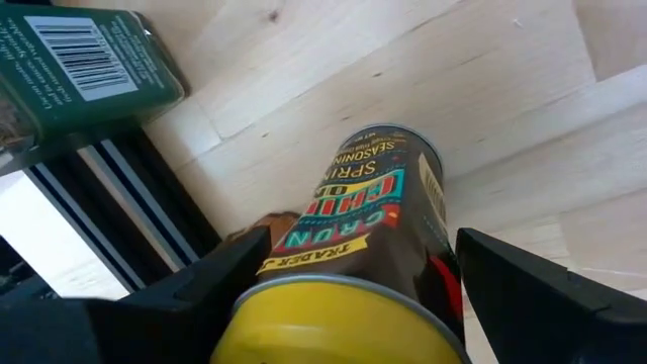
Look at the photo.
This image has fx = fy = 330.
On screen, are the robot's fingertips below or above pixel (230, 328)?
Above
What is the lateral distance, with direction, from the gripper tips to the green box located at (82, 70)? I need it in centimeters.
Left by 9.3 cm
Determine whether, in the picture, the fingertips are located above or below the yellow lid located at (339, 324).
Above
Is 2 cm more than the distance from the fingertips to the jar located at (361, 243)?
No
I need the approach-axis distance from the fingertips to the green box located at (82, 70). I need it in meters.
~0.020 m
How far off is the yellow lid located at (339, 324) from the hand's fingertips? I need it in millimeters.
~56 mm
